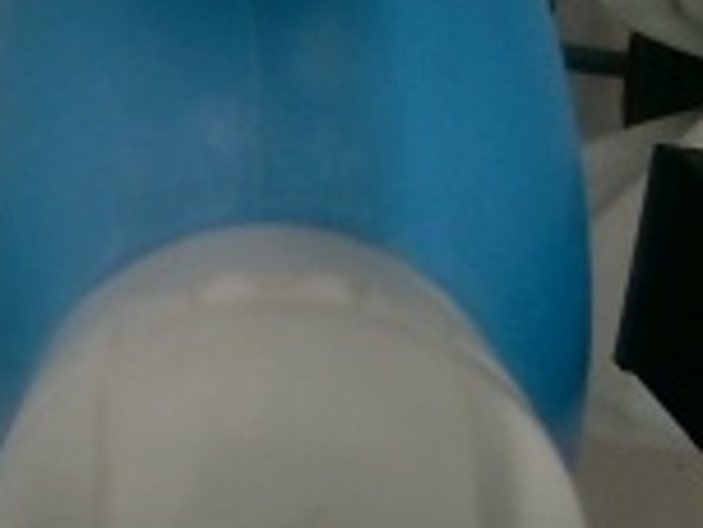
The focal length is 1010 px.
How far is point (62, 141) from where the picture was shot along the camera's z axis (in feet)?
0.19

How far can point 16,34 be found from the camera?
0.06 meters

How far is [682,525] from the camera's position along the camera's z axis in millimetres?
1148

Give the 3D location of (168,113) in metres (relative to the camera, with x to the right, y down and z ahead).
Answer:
(-0.010, -0.009, 0.057)

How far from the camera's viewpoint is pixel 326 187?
0.183 feet

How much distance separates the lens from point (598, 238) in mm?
511

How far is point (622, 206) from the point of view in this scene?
1.683 ft

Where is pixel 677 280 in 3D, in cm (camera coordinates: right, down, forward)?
(3.4, 0.1, 11.9)

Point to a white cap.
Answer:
(293, 516)

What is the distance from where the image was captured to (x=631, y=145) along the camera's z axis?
0.55 metres

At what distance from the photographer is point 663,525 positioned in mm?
1145
